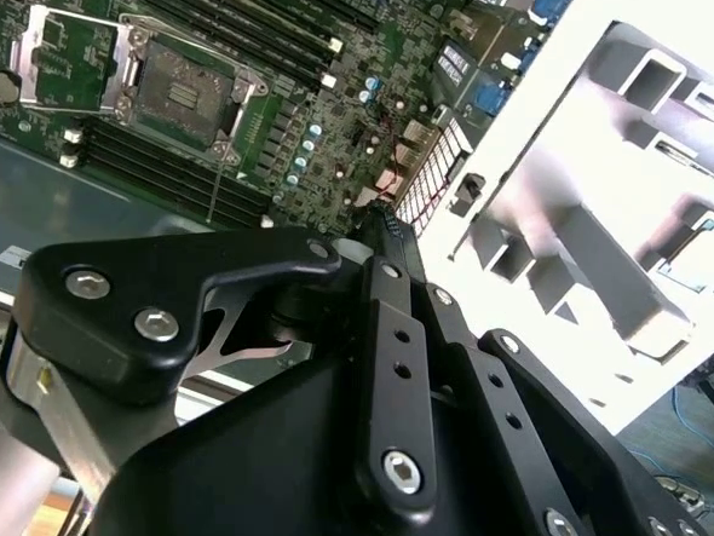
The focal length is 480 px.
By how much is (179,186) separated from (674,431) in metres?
1.970

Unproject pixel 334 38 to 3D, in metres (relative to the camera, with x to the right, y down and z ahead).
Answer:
(-0.014, -0.141, 0.292)

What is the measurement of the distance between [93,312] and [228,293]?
0.027 m

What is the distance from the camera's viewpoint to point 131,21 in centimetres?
30.4

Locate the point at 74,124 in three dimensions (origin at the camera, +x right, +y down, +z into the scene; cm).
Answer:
(-19.7, -10.0, 32.8)

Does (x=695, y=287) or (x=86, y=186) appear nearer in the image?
(x=86, y=186)

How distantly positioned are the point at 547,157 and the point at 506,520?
0.337 m

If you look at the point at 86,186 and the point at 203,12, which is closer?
the point at 203,12

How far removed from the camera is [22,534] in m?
0.392

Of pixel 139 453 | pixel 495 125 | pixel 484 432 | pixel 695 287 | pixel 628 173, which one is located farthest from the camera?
pixel 695 287

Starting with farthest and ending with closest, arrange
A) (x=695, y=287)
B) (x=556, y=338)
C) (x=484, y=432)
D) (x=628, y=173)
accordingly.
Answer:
1. (x=556, y=338)
2. (x=695, y=287)
3. (x=628, y=173)
4. (x=484, y=432)

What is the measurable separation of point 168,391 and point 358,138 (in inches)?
11.10

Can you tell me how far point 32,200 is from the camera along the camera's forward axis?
31.2 cm

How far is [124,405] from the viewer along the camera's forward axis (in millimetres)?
73

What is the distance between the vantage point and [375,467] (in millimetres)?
63

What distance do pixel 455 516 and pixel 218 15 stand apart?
319mm

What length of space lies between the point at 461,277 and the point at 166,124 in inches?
10.54

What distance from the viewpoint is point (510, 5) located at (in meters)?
0.299

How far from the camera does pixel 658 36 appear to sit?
31.6 centimetres

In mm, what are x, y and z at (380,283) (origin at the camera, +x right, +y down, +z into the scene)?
(6, 4, 115)

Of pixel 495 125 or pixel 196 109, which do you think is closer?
pixel 495 125

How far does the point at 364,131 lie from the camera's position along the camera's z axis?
339 millimetres

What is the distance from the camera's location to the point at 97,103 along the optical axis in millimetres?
333
